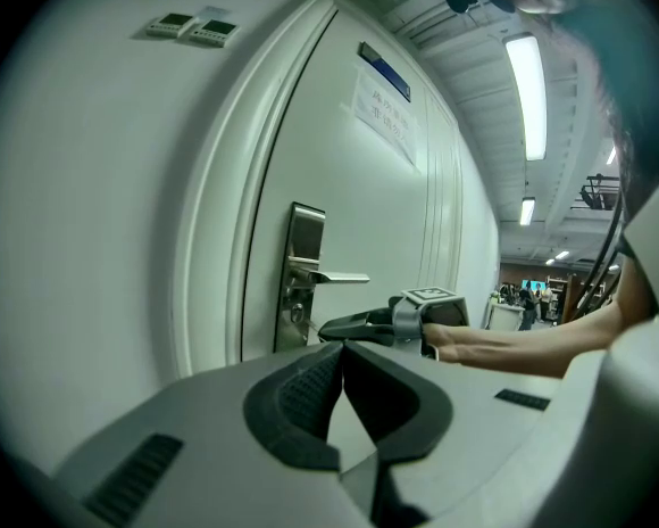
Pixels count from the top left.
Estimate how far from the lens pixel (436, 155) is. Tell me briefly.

Looks like 62.1 cm.

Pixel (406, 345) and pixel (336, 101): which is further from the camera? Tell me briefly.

Pixel (336, 101) is further away.

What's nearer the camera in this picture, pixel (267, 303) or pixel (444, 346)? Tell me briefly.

Pixel (444, 346) is in front.

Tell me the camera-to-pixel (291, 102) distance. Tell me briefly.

I'd estimate 26.8 cm.

